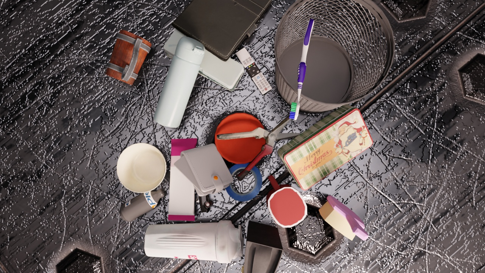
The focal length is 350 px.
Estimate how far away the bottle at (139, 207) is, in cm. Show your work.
Edges: (120, 216), (163, 191)
Real size parallel to the image plane ≈ 11.8 cm
Size in the image = √((163 − 120)² + (216 − 191)²) = 50 px
Depth = focal length × real size / size in the image = 350 × 11.8 / 50 = 82.6 cm
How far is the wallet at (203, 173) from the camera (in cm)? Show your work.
Edges: (190, 148), (216, 193)
Real size parallel to the image plane ≈ 11.7 cm
Size in the image = √((216 − 190)² + (193 − 148)²) = 52 px
Depth = focal length × real size / size in the image = 350 × 11.7 / 52 = 78.7 cm
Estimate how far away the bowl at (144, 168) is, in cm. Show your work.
Edges: (116, 168), (166, 168)
Real size parallel to the image plane ≈ 11.9 cm
Size in the image = 166 − 116 = 50 px
Depth = focal length × real size / size in the image = 350 × 11.9 / 50 = 83.3 cm
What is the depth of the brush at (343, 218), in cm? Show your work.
Edges: (323, 204), (367, 238)
Real size parallel to the image plane ≈ 11.6 cm
Size in the image = √((367 − 323)² + (238 − 204)²) = 56 px
Depth = focal length × real size / size in the image = 350 × 11.6 / 56 = 72.5 cm
